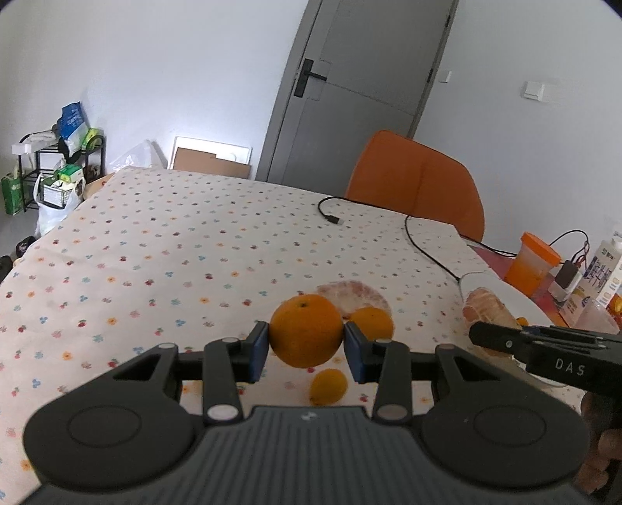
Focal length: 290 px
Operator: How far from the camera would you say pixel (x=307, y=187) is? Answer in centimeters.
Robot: 174.4 cm
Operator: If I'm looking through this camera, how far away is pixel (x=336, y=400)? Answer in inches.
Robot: 7.0 in
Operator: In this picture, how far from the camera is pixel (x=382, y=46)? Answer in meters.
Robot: 1.306 m
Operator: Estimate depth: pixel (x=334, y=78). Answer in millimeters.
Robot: 1392 mm
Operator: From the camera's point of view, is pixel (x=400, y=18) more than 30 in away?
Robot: yes
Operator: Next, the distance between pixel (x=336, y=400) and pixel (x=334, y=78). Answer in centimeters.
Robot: 165.2 cm
